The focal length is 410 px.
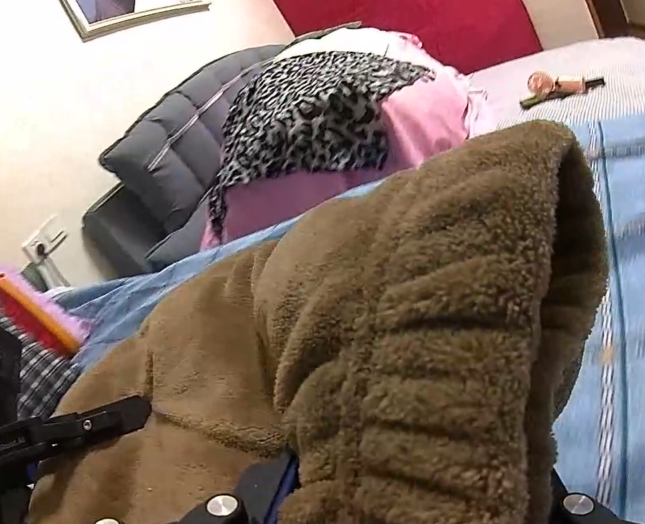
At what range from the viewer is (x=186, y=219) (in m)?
1.48

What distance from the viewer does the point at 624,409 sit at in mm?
172

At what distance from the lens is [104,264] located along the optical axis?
1374 millimetres

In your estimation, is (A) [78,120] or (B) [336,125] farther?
(A) [78,120]

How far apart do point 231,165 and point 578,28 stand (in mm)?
3089

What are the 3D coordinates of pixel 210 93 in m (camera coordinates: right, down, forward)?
(-0.539, -0.786, 1.744)

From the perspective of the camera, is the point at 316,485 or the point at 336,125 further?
the point at 336,125

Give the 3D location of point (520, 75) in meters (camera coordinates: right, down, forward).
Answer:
(0.865, -0.912, 1.614)

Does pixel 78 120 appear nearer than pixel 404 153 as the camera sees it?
No

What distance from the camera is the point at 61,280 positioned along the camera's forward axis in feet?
3.94

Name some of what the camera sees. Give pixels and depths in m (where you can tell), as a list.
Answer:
- pink cover (428, 109): 0.959 m
- leopard-print cloth (315, 109): 0.942 m
- ribbed elastic waistband (441, 488)
- dark grey padded cushion (169, 149): 1.443 m
- pants (435, 388)

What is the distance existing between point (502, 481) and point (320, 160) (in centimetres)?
93.6

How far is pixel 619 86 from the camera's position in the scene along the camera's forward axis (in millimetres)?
974

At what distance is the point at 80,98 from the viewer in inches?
55.01

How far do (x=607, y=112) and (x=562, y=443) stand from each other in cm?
106.4

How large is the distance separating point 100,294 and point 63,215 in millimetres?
503

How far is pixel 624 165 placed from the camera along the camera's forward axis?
0.32m

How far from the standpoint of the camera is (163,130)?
144.2cm
